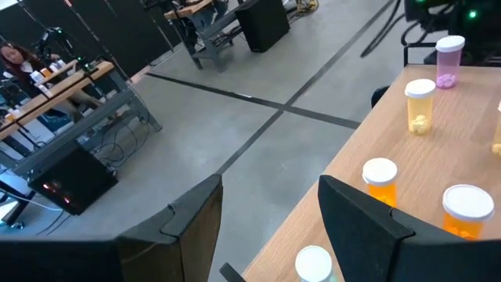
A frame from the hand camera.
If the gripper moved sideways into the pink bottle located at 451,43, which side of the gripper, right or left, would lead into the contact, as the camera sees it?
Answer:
right
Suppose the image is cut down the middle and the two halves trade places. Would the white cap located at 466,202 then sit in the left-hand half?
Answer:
yes
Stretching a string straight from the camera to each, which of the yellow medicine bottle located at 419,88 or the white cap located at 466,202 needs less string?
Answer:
the white cap
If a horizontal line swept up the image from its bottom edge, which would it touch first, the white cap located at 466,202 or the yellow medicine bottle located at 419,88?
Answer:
the white cap
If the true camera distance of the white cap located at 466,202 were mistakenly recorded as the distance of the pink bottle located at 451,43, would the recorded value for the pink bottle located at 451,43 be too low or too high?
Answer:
too low
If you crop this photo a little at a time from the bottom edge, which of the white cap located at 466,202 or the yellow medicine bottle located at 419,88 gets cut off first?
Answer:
the white cap
